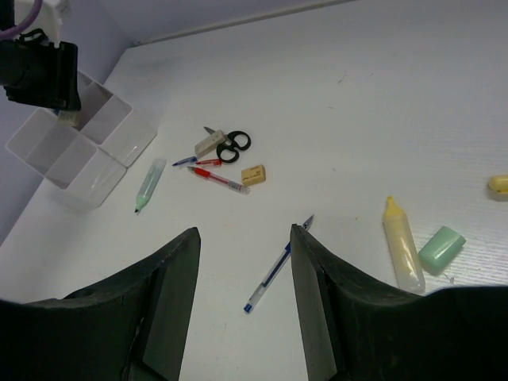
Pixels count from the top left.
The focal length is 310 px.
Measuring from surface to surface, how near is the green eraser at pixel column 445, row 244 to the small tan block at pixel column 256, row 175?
8.3 inches
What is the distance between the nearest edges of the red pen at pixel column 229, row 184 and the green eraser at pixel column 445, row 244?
8.9 inches
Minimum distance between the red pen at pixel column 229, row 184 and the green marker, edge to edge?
2.5 inches
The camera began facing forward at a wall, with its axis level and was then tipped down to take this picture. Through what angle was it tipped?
51 deg
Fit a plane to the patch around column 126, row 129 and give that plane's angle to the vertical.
1 deg
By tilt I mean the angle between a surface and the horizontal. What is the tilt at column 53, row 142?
78 deg
